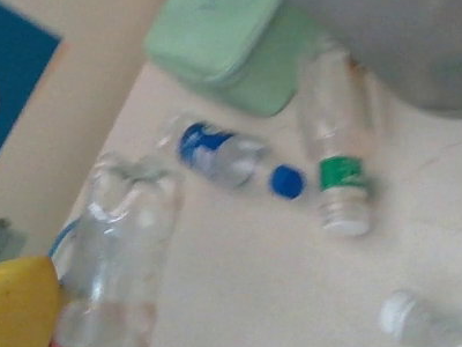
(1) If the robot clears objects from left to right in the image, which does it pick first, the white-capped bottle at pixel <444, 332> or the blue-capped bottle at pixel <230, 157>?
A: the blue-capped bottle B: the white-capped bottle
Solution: A
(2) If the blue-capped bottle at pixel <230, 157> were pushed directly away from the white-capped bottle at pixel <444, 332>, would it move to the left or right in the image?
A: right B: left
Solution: B
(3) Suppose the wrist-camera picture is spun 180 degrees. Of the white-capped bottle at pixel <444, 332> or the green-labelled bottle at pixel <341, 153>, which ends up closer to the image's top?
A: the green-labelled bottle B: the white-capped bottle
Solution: B
